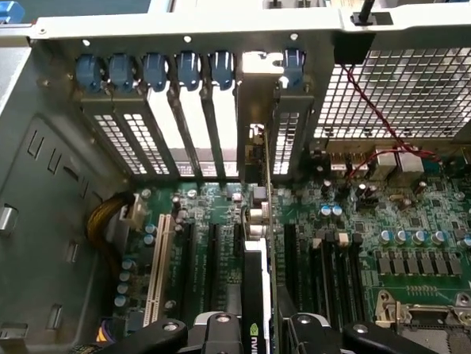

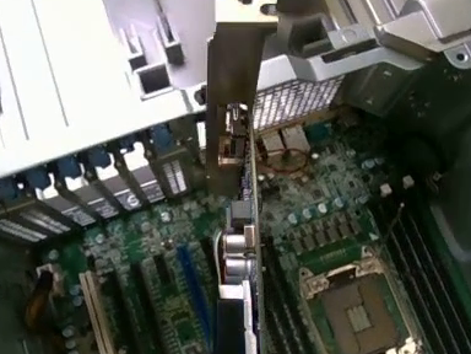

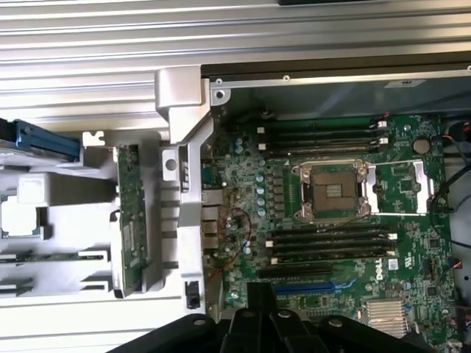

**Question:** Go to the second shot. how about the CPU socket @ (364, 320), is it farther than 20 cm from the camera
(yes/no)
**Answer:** yes

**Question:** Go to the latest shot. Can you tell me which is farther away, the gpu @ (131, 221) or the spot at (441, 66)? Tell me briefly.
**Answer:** The more distant is the gpu @ (131, 221).

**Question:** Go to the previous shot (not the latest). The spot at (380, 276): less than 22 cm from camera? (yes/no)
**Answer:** no

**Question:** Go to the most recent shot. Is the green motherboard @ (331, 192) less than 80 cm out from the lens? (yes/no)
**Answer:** yes

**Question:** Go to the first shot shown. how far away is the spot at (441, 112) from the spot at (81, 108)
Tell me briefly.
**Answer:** About 24.7 cm apart.

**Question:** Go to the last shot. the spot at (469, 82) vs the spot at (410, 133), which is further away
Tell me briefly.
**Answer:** The spot at (410, 133), it's more distant.

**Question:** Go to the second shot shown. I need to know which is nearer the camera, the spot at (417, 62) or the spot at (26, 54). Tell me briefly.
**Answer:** The spot at (417, 62) is closer.

